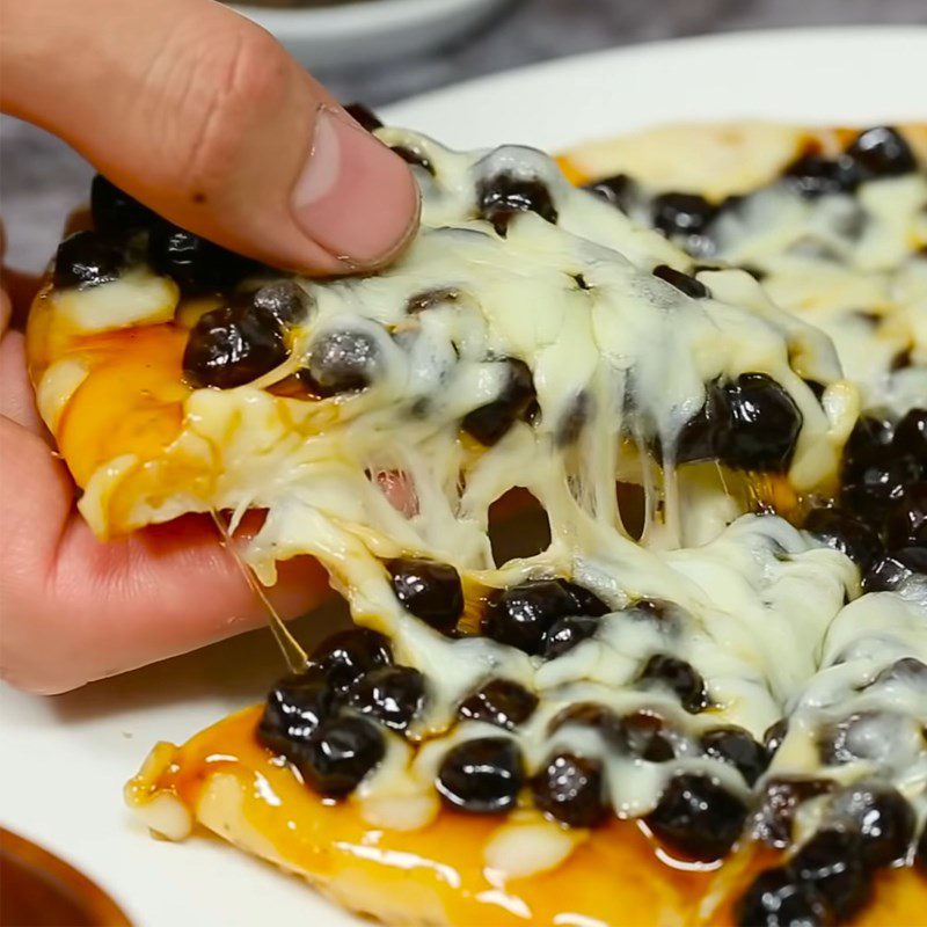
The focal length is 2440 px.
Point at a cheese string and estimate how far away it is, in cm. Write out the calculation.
Position in the image: (276, 621)
Edges: (210, 509), (304, 671)
Apparent span = √((304 − 210)² + (671 − 509)²) = 187 px
True span ≈ 1.9 cm
Distance = focal length × true span / apparent span = 2440 × 1.9 / 187 = 24.8 cm
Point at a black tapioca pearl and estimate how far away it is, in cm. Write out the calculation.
Position in the image: (195, 260)
Edges: (148, 242), (243, 277)
Apparent span = √((243 − 148)² + (277 − 242)²) = 101 px
True span ≈ 1.0 cm
Distance = focal length × true span / apparent span = 2440 × 1.0 / 101 = 24.2 cm
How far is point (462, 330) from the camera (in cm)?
23.5
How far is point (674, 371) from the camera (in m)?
0.242
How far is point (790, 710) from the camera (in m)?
0.226
